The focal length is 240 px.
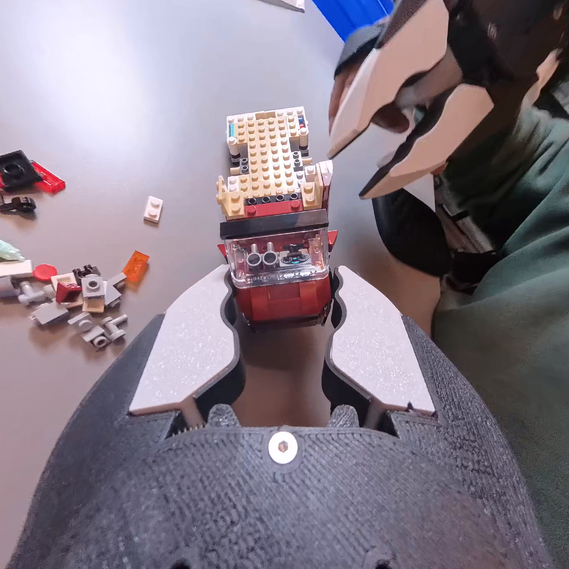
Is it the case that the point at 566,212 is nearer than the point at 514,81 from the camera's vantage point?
No

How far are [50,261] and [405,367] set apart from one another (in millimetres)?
162

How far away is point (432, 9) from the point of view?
0.417 ft

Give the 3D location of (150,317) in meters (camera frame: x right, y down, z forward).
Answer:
(-0.076, 0.019, 0.135)

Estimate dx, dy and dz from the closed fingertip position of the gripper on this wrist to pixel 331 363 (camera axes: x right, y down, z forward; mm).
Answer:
(15, 33, -72)

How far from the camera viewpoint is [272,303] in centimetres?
11.7

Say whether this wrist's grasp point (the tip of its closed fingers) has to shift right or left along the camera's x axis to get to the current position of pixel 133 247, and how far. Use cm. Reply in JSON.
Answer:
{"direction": "left", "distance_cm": 8.9}

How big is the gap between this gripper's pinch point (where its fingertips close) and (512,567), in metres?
0.12

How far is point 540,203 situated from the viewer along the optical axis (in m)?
0.30

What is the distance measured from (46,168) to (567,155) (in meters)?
0.52

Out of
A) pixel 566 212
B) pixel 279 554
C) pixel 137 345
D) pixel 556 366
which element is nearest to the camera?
pixel 279 554

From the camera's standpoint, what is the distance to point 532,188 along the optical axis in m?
0.31

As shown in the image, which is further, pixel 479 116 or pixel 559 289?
pixel 559 289

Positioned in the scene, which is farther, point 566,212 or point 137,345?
point 566,212

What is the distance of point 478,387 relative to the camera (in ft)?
0.78

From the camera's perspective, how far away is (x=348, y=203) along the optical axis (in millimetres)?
297

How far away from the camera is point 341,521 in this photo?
0.133ft

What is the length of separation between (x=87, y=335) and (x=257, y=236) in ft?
0.31

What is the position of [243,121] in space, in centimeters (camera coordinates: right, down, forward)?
(-3.3, -13.0, 19.0)

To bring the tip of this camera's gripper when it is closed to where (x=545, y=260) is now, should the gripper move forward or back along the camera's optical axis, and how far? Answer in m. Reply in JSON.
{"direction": "forward", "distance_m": 0.108}

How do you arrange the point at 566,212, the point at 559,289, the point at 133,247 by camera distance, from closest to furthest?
the point at 133,247, the point at 559,289, the point at 566,212

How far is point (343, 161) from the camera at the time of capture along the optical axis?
32.3 centimetres

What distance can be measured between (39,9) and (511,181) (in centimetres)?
50.3

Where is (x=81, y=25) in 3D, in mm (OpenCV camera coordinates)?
(-140, -179, 165)

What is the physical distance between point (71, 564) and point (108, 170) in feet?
0.57

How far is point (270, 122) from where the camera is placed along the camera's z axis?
18.5 centimetres
